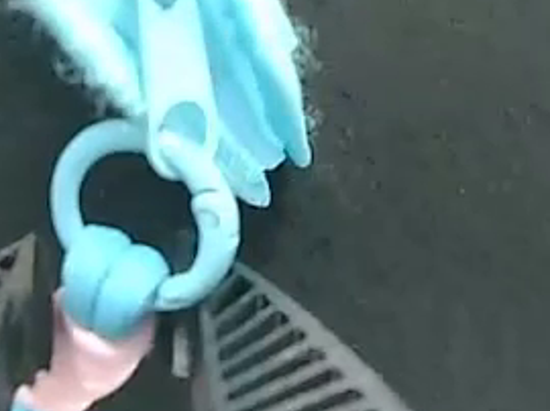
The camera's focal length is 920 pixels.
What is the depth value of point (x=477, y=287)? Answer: Maybe 29.1 cm.
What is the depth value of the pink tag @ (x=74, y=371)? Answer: Maybe 13.6 cm.
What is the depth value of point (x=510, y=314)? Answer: Maybe 29.2 cm.
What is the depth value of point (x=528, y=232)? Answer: Maybe 30.7 cm.
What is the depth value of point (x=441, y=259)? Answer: Maybe 29.0 cm.
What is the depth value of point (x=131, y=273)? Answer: Maybe 12.9 cm.
